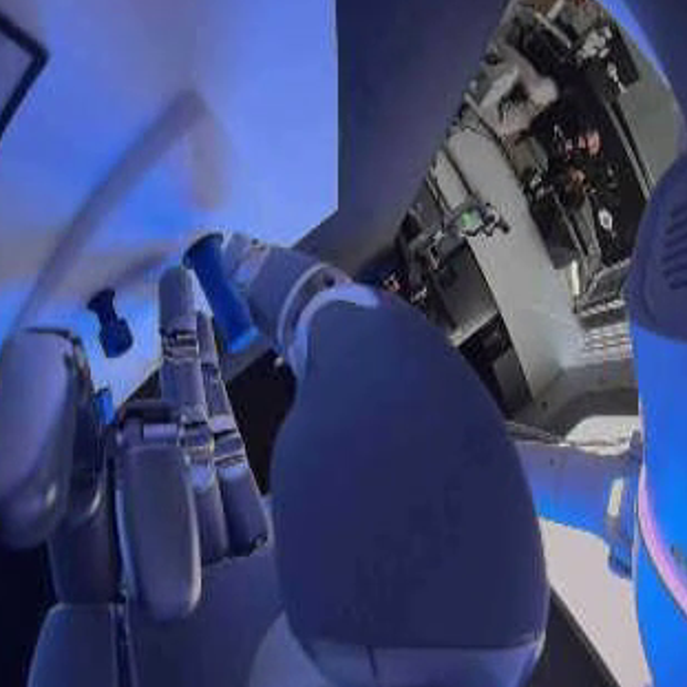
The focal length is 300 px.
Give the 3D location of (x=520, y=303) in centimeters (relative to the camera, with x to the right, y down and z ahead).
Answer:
(163.3, -31.2, 253.8)

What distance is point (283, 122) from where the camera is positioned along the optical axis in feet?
0.354

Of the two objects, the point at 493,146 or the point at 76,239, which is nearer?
the point at 76,239

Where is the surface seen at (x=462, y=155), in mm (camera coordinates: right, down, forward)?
(1058, -1273, 2324)

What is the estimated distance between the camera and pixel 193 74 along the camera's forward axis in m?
0.063

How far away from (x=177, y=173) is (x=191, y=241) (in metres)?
0.040

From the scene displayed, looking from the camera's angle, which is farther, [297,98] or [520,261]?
[520,261]

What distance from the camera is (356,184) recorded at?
0.223m

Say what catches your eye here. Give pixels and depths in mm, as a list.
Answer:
- small blue peg [213, 268]: 119 mm

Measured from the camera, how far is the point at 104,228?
2.82 inches

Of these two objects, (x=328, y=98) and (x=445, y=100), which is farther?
(x=445, y=100)

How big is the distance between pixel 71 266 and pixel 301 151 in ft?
0.357

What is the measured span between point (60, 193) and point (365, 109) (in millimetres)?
142

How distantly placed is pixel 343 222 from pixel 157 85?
0.228 meters

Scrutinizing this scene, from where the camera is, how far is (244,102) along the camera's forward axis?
0.278 ft

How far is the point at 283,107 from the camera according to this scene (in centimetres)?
10.1

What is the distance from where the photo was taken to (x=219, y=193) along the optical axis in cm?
11.0

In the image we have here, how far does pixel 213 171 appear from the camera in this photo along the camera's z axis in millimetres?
97
